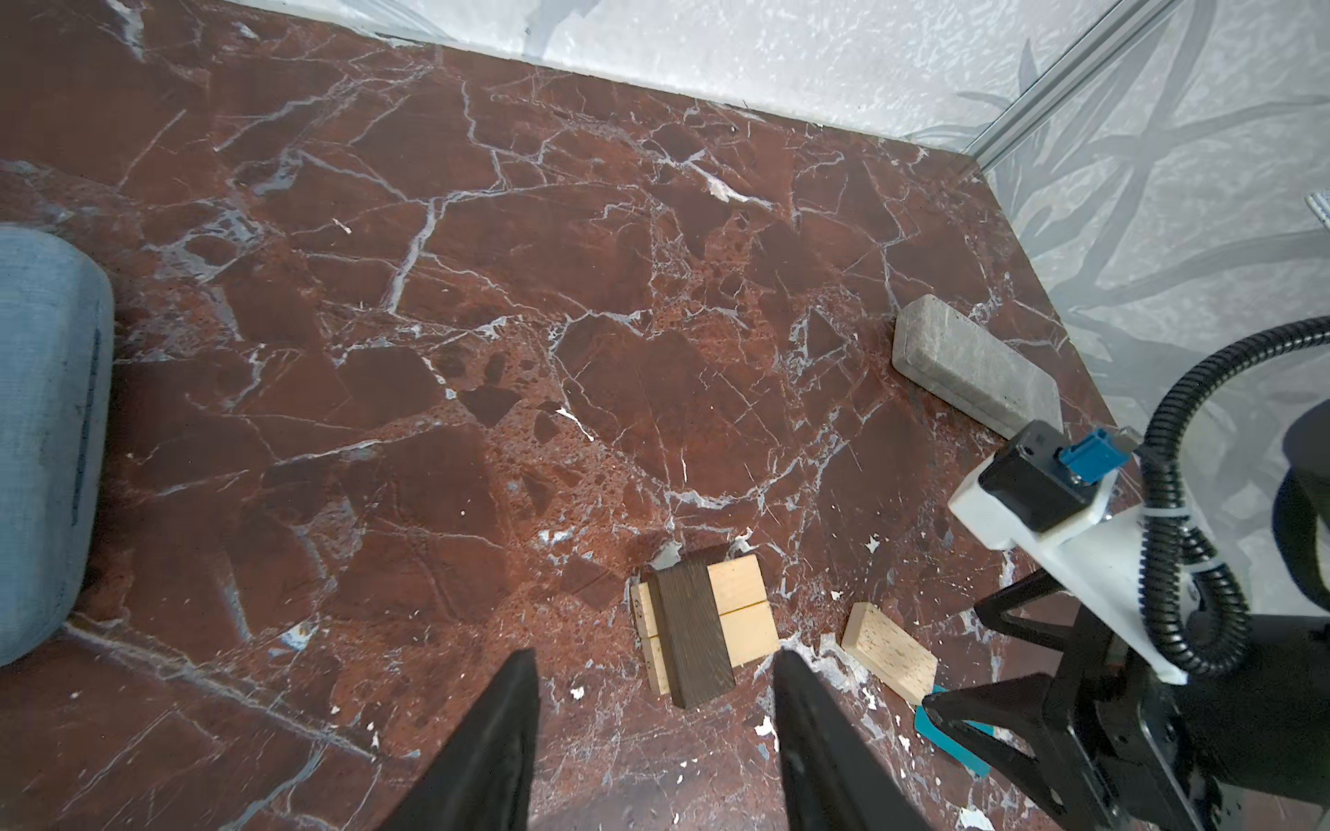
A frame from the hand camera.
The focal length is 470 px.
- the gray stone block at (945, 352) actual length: 16.8 cm
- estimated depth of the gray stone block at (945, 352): 38.3 cm
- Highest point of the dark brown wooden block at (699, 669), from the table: 3.0 cm
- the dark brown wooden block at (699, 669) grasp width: 3.2 cm
